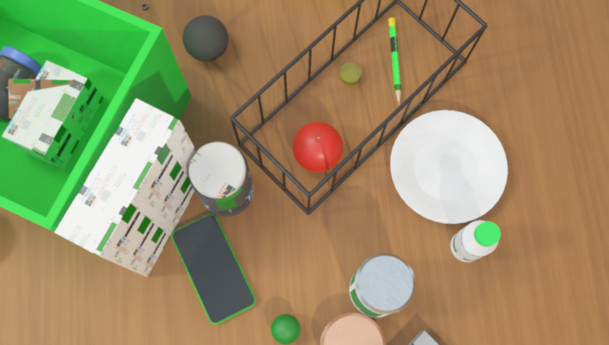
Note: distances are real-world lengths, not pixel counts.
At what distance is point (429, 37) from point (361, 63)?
112 millimetres

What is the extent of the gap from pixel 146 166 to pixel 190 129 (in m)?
0.255

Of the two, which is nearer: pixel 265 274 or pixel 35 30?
pixel 265 274

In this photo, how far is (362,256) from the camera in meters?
0.931

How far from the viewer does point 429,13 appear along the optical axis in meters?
1.025

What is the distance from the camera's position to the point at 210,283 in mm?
912

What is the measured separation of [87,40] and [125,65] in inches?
2.44

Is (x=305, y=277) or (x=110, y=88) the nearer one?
(x=305, y=277)

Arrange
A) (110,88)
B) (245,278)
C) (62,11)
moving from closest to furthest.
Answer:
(62,11), (245,278), (110,88)

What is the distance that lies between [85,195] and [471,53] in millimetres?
603

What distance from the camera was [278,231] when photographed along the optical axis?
3.081 feet

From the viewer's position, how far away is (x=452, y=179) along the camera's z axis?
0.955m

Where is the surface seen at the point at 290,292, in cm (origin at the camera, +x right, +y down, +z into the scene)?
(-1.9, 16.4, 91.8)

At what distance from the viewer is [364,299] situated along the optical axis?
80.8cm

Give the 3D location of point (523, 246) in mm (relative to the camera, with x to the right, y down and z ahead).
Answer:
(308, 103, 936)

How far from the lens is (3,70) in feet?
3.037

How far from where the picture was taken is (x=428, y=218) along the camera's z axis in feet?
3.100
